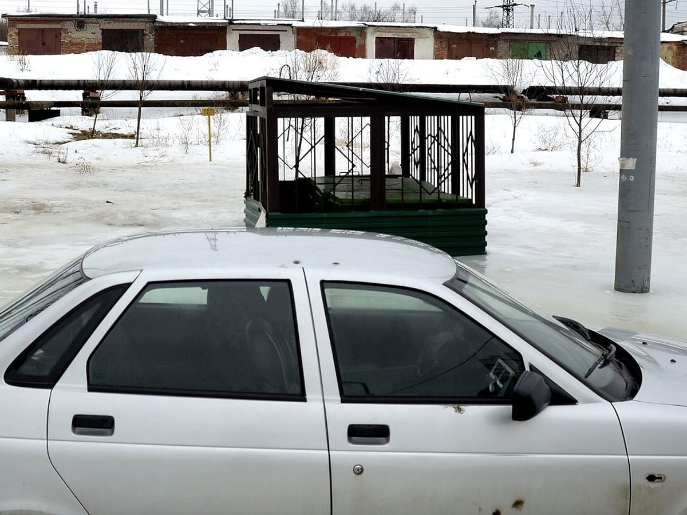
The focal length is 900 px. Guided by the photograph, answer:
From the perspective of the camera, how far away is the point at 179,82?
31250mm

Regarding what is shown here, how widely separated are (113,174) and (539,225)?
1049 cm

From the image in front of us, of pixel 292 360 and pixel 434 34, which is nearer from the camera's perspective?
pixel 292 360

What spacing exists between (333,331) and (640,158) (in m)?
6.64

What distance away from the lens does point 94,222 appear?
538 inches

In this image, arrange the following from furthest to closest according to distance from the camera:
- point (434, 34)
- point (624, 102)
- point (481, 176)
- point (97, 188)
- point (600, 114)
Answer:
point (434, 34) → point (600, 114) → point (97, 188) → point (481, 176) → point (624, 102)

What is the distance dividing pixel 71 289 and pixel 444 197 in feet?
27.8

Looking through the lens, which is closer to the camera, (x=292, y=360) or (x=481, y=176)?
(x=292, y=360)

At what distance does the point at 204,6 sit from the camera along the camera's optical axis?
227 ft

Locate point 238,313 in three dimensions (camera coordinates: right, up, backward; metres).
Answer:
(-0.40, -0.21, -3.40)

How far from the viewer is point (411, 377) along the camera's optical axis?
336cm

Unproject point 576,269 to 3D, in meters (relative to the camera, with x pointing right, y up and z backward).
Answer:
(2.78, -0.15, -10.75)

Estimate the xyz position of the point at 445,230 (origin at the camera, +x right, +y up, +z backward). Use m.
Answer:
(1.27, 0.33, -11.19)

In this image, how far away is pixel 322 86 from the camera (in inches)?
407

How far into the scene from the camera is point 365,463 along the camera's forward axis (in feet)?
10.2

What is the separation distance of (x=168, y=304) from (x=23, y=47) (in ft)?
166

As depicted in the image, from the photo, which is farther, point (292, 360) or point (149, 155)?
point (149, 155)

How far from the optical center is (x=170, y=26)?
49.0 m

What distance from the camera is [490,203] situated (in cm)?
1645

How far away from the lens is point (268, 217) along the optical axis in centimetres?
1059

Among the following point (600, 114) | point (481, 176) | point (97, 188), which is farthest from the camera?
point (600, 114)

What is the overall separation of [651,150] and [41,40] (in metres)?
46.2

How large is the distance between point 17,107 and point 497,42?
31.5 meters
